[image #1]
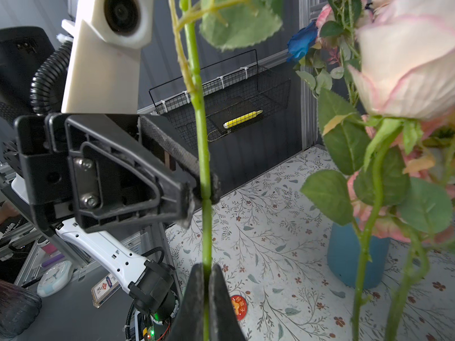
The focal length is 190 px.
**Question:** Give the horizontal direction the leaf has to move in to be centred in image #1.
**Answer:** Left.

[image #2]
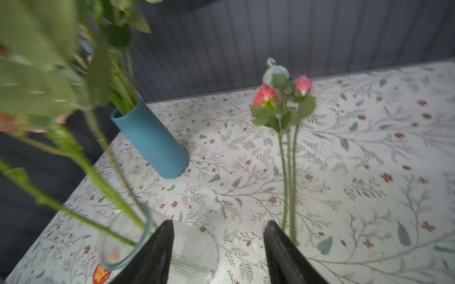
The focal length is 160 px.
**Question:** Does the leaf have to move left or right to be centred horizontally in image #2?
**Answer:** Left.

